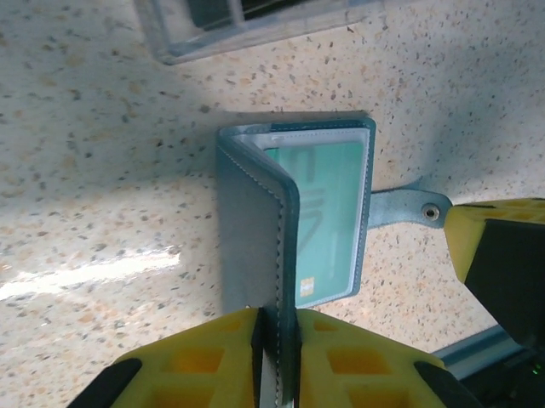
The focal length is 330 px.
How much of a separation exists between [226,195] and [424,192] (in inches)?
4.87

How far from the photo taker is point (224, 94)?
0.14 meters

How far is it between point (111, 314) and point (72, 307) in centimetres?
1.5

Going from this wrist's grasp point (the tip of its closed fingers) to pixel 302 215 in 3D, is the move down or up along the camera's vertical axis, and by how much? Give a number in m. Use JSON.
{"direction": "up", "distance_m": 0.028}

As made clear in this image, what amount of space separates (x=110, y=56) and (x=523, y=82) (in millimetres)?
243

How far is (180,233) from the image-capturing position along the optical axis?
147 mm

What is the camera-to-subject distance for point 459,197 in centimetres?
22.0

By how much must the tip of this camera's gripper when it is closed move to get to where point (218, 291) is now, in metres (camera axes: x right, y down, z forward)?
(-0.028, 0.009, 0.070)

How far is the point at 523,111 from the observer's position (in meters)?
0.22

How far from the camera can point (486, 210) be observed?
0.528ft

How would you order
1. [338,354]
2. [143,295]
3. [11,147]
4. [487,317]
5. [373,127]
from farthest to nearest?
[487,317], [373,127], [143,295], [11,147], [338,354]

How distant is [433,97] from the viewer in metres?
0.19

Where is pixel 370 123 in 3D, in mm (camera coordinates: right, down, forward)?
(51, -41, 170)

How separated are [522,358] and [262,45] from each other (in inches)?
14.75

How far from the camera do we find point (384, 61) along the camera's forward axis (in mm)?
166

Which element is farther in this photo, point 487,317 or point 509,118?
point 487,317

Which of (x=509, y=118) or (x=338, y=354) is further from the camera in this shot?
(x=509, y=118)

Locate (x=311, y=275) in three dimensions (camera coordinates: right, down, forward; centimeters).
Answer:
(2.0, 3.8, 17.3)

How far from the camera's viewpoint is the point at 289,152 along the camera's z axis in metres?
0.15

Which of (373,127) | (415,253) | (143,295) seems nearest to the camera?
(143,295)

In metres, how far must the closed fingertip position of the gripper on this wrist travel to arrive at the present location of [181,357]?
0.03

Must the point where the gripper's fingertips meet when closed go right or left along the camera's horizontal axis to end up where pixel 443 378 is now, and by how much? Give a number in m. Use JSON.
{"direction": "right", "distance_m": 0.028}

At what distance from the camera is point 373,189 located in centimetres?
18.7

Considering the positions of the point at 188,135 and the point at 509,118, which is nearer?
the point at 188,135

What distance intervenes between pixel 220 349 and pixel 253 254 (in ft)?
0.12

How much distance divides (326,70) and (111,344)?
159 mm

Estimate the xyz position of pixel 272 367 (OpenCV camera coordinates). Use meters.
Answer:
(0.000, 0.043, 0.086)
